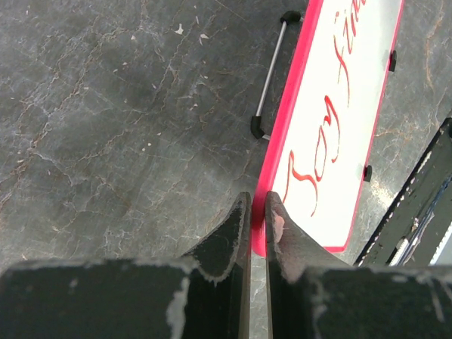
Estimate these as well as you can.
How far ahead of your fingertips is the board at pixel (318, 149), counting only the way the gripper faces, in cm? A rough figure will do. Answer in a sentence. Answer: Along the gripper's pointing direction, the board at pixel (318, 149) lies ahead of the fingertips by 5 centimetres.
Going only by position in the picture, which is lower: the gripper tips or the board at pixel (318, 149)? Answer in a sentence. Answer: In the picture, the gripper tips appear lower than the board at pixel (318, 149).
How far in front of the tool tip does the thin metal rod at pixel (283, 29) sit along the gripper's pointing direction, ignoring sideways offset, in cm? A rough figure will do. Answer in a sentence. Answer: The remaining forward travel before the fingers are even with the thin metal rod at pixel (283, 29) is 28 centimetres.
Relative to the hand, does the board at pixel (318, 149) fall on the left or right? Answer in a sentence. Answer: With respect to the fingers, the board at pixel (318, 149) is located on the right.
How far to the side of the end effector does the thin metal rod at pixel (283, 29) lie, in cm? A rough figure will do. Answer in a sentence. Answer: Lining my fingers up with the thin metal rod at pixel (283, 29) takes a sideways move of 3 centimetres right.
